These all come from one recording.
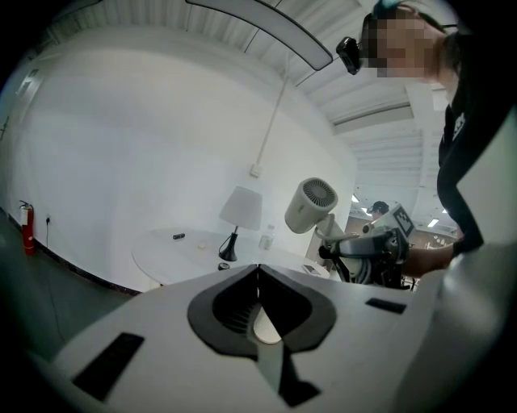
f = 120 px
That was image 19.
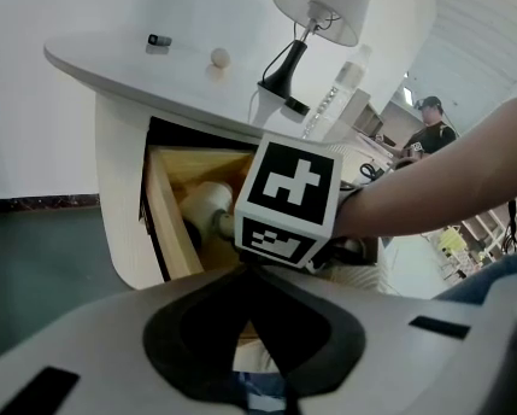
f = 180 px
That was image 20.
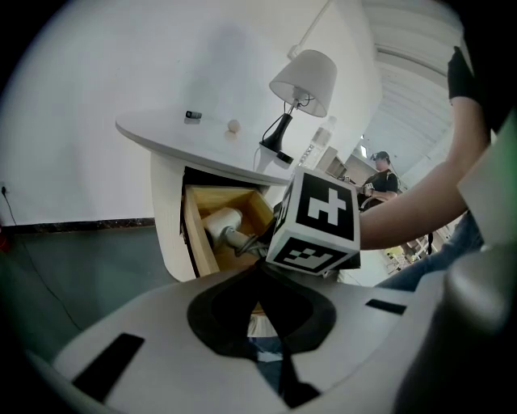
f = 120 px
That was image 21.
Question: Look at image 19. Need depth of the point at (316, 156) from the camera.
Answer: It's roughly 1364 mm from the lens.

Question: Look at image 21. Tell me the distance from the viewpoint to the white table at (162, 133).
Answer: Its depth is about 121 mm.

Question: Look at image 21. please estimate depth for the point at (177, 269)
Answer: Roughly 465 mm.

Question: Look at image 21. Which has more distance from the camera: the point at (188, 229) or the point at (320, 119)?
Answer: I'd go with the point at (320, 119).

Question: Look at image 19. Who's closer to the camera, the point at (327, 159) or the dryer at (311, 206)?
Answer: That would be the dryer at (311, 206).

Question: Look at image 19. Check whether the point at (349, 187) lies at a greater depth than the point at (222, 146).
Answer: Yes

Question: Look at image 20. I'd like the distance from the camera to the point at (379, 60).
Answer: The point at (379, 60) sits about 1038 mm away.

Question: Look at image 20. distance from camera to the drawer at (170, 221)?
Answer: Roughly 199 mm.

